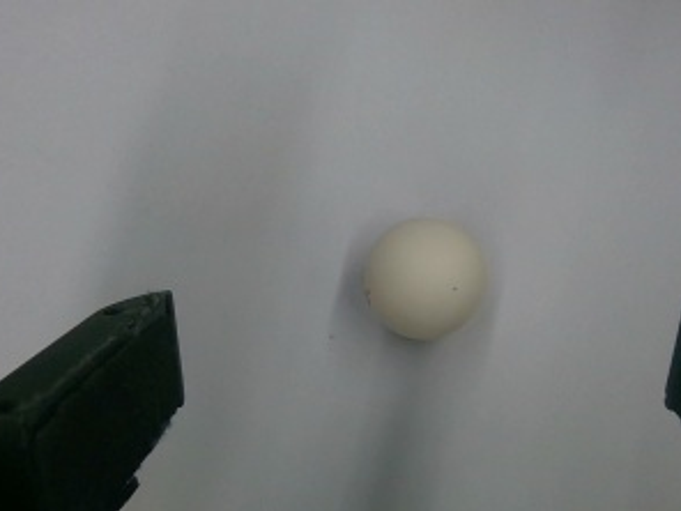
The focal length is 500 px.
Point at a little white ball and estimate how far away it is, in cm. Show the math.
Location: (426, 277)
Opposite edges: (380, 322), (468, 234)
Span in the image = √((468 - 380)² + (322 - 234)²) = 124 px
Actual span ≈ 4.1 cm
Depth = focal length · actual span / span in the image = 500 · 4.1 / 124 = 16.5 cm
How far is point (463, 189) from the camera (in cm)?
20.0
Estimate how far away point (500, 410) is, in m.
0.185
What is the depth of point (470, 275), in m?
0.159
